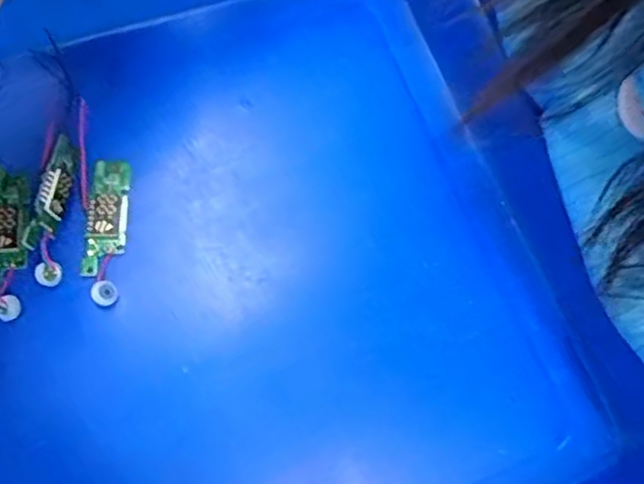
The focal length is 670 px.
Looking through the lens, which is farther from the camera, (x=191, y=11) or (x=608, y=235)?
(x=191, y=11)

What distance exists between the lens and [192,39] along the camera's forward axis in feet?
0.873

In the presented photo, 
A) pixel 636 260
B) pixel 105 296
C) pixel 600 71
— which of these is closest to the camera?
pixel 636 260

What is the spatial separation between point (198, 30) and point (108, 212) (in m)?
0.087

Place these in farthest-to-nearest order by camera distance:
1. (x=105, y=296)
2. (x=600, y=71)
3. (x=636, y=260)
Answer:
(x=105, y=296), (x=600, y=71), (x=636, y=260)

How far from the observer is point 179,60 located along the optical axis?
0.878ft

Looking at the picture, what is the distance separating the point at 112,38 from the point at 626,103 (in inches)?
7.19

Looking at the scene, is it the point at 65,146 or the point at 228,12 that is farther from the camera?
the point at 228,12

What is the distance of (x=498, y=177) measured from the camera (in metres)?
0.248

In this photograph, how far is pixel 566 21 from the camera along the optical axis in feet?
0.638

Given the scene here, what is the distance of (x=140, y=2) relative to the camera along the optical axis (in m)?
0.251

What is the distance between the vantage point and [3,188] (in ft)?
0.742

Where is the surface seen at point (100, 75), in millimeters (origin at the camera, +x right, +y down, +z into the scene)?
(-86, -64, 258)

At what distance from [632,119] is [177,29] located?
0.556 feet

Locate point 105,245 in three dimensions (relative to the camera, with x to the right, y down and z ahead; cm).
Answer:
(-7.2, 0.1, 22.3)

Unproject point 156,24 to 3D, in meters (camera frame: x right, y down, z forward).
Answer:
(-0.064, -0.084, 0.258)

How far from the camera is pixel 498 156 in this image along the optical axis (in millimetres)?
247

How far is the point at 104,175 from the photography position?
233 millimetres

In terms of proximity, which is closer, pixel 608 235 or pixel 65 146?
pixel 608 235

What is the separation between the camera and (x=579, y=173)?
0.672 feet

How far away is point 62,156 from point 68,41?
5.2 cm

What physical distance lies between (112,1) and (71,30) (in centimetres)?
1.9
